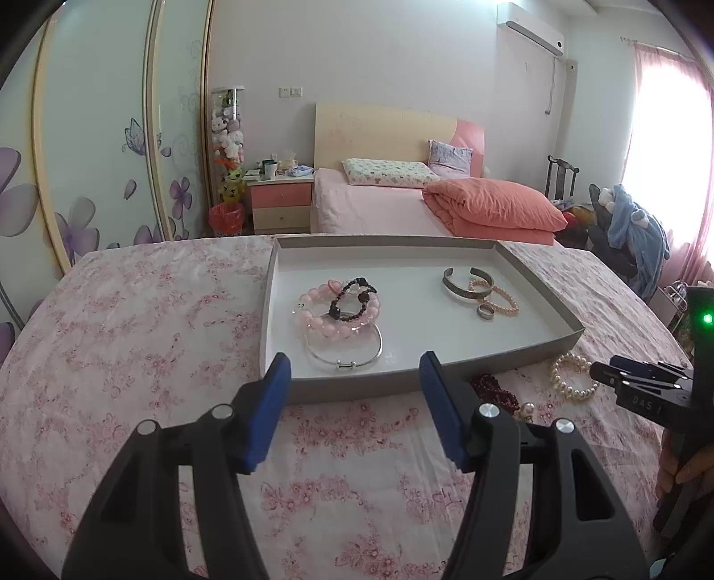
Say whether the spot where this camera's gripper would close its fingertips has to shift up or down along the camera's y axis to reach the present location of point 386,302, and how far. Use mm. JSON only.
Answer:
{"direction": "up", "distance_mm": 23}

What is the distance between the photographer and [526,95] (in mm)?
1803

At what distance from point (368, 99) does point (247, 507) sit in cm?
232.0

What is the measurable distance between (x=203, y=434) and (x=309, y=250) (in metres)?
0.29

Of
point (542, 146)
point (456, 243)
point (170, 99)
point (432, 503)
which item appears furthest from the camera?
point (542, 146)

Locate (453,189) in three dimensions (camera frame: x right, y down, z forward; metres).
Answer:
(0.472, -0.492, 1.205)

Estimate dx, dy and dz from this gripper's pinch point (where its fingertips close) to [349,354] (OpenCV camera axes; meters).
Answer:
(-0.005, 0.018, 0.097)

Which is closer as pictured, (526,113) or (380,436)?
(380,436)

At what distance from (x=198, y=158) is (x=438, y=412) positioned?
7.157 feet

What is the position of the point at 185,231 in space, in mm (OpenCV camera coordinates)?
(-1120, -393, 1526)

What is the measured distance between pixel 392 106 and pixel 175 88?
157.7 cm

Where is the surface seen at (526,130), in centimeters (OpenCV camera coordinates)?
(174.5, -164.5, 203.7)

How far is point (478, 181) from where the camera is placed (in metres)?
1.25

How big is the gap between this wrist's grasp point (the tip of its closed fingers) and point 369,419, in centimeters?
7.7

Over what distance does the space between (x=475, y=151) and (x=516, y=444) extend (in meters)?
2.55

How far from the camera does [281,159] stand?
189.6 centimetres

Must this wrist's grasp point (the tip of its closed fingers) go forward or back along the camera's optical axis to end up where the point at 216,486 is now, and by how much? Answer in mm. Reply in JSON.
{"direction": "back", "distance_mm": 85}

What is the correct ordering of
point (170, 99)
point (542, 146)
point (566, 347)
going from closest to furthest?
1. point (566, 347)
2. point (170, 99)
3. point (542, 146)

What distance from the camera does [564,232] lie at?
175.4 centimetres

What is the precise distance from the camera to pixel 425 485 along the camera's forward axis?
5.52 inches

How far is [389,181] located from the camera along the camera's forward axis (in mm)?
1689

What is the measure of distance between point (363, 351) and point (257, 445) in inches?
6.53

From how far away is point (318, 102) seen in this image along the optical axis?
1683 millimetres

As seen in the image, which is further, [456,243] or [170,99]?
[170,99]

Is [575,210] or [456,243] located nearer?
[456,243]

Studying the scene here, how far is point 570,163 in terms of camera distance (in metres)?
2.05

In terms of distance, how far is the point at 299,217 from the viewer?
6.195 feet
